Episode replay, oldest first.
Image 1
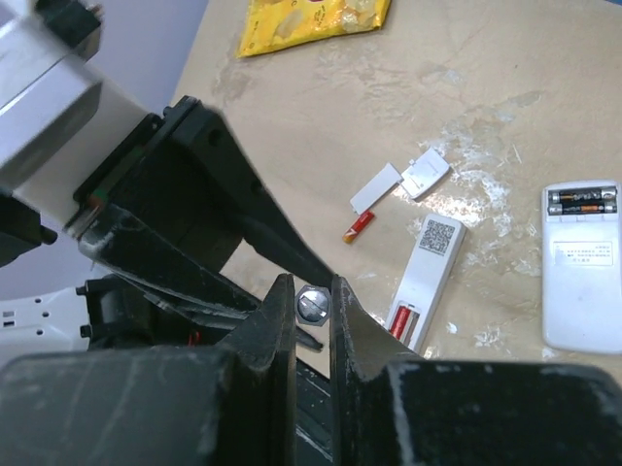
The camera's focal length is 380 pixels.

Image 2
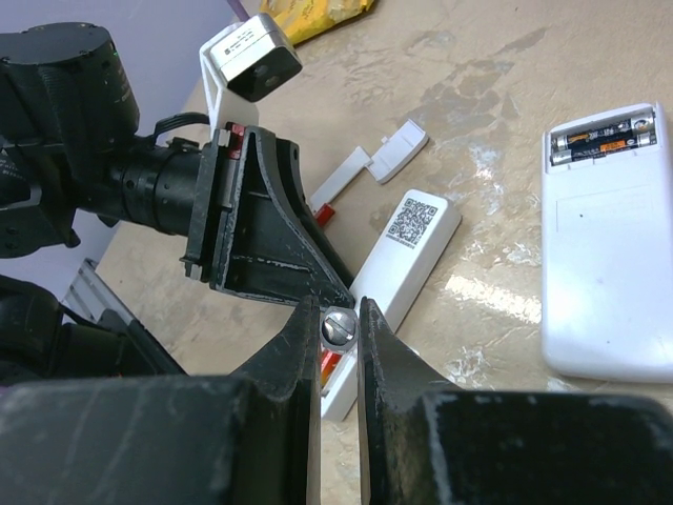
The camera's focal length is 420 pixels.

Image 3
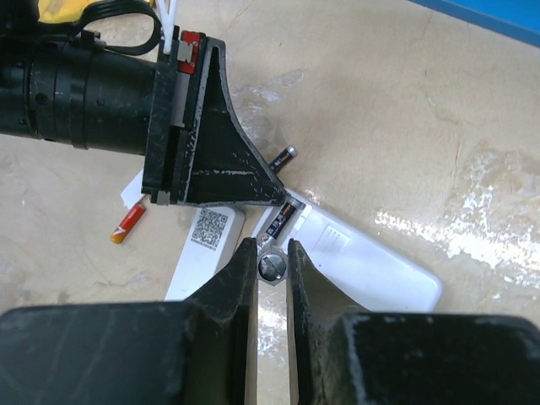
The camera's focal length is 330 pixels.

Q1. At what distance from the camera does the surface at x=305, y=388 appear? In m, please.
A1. 0.064m

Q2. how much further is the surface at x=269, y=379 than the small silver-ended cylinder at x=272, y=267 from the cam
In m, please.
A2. 0.117m

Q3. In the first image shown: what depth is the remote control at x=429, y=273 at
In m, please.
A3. 0.350m

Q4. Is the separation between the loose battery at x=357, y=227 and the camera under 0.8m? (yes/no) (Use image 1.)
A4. yes

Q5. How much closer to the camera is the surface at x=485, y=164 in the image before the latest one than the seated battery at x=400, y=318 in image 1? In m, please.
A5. 0.099m

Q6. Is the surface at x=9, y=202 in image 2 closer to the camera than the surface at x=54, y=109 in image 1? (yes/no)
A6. no

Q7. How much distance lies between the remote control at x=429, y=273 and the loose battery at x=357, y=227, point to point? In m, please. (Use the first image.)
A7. 0.097m

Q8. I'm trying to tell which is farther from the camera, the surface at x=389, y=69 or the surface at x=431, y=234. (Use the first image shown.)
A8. the surface at x=389, y=69

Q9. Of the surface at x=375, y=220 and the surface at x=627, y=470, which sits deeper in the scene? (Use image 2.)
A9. the surface at x=375, y=220

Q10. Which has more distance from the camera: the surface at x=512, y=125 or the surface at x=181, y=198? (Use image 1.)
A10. the surface at x=512, y=125

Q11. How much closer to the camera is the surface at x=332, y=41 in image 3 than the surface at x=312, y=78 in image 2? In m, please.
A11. 0.159m

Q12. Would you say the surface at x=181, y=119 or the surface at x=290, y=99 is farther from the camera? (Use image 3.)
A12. the surface at x=290, y=99

